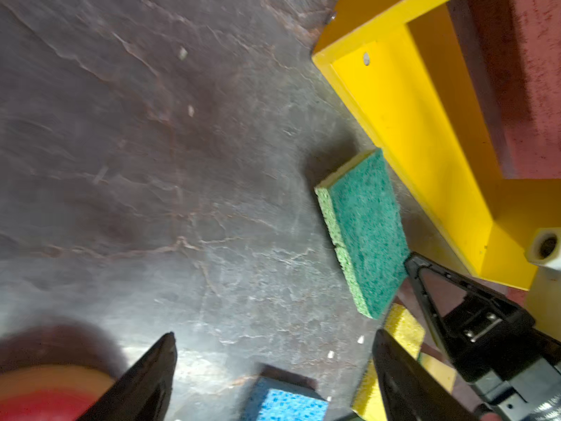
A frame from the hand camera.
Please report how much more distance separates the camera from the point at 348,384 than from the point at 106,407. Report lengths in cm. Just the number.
19.5
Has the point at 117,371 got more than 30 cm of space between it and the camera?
No
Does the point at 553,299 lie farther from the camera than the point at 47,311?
Yes
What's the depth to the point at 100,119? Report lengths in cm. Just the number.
11.3
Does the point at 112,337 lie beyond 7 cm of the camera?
Yes
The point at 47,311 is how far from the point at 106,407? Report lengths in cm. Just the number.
8.0
